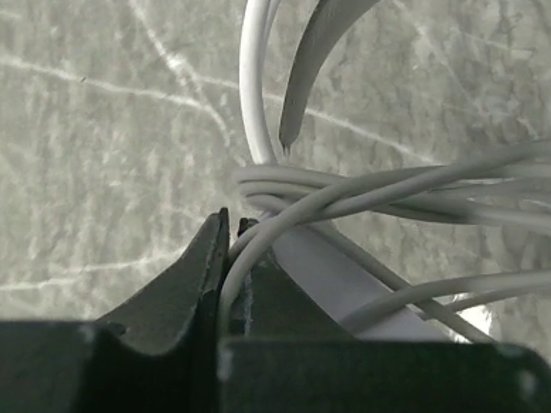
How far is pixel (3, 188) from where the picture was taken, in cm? 49.7 centimeters
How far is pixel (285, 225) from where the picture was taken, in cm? 12.9 centimeters
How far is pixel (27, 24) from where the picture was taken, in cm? 49.3 centimeters
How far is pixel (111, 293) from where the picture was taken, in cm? 43.4 centimeters
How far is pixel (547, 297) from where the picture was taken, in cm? 29.6 centimeters
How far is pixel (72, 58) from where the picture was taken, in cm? 46.4 centimeters
